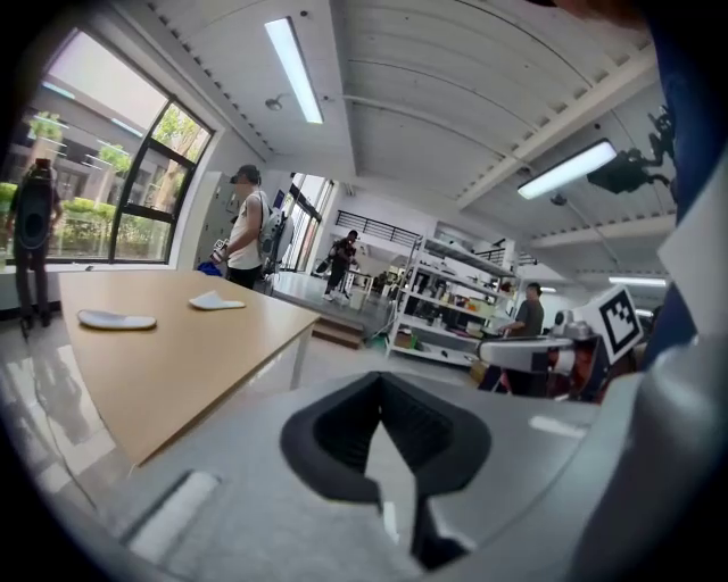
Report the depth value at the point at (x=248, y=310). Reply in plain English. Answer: I'd say 2.2 ft.
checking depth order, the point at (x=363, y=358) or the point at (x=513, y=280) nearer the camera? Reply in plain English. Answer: The point at (x=363, y=358) is nearer the lens.
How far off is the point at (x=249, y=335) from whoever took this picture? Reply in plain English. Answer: Approximately 1.6 ft.
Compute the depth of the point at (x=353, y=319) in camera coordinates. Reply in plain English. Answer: Estimated at 9.3 ft.
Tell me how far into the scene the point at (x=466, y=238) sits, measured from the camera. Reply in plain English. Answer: About 15.8 ft.
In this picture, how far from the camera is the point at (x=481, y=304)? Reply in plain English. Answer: Approximately 7.9 ft.
